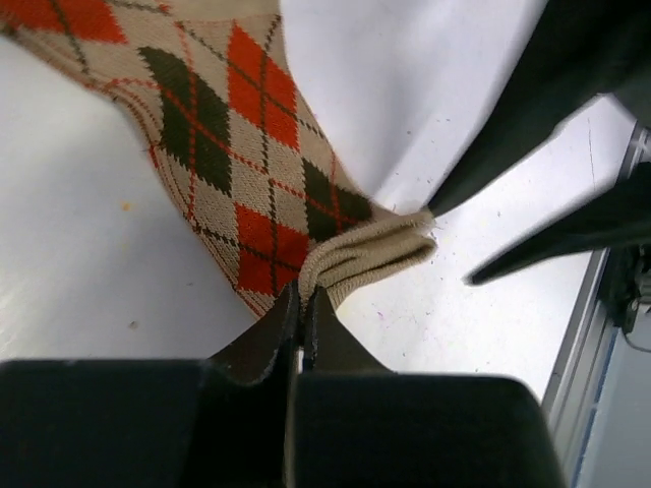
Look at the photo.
How far into the scene is point <565, 191>, counting from the camera? Answer in a sentence. -> The picture puts point <565, 191> at a depth of 35.0 cm.
What is the direct line distance between point <362, 59> and point <276, 245>? Answer in a sentence. -> Point <362, 59> and point <276, 245> sit about 11.7 cm from each other.
Tell me the distance between the camera and point <276, 245>. Answer in a sentence. -> Along the camera's viewing axis, point <276, 245> is 17.4 cm out.
From the camera, how far is point <211, 237>? Answer in a sentence. -> The picture puts point <211, 237> at a depth of 16.0 cm.
What's the distance from my viewpoint to point <280, 238>? Answer in a sentence. -> Point <280, 238> sits 17.5 cm from the camera.
